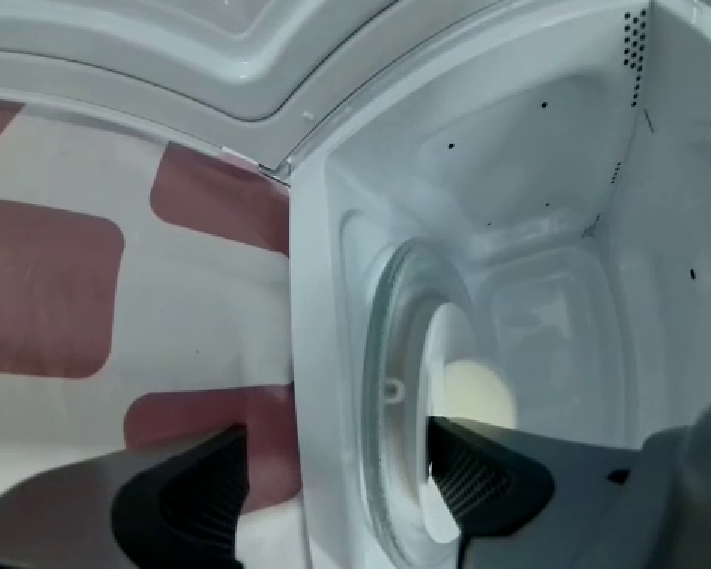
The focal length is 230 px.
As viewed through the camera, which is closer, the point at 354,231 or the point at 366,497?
the point at 366,497

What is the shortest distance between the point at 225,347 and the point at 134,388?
0.142 ft

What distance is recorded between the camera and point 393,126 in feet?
0.32

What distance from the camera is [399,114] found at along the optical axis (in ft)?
0.30

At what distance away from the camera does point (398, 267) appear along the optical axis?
123mm

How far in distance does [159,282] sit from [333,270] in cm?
7.7

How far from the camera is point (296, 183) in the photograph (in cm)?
12.1

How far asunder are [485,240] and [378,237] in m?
0.18

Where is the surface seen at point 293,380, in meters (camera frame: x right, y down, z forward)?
(-0.033, 0.052, 0.113)

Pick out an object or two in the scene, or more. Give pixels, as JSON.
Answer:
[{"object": "pale round bun", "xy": [482, 400]}, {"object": "glass turntable", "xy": [389, 418]}]

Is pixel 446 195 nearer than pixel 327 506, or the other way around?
pixel 327 506

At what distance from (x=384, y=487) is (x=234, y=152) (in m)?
0.17

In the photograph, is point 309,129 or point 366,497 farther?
point 309,129

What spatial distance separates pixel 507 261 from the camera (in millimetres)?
257

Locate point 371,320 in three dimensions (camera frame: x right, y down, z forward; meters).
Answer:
(0.007, 0.016, 0.098)

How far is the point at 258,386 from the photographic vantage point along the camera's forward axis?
98mm

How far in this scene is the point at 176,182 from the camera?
93 mm

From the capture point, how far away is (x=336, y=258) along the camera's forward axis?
9.6cm
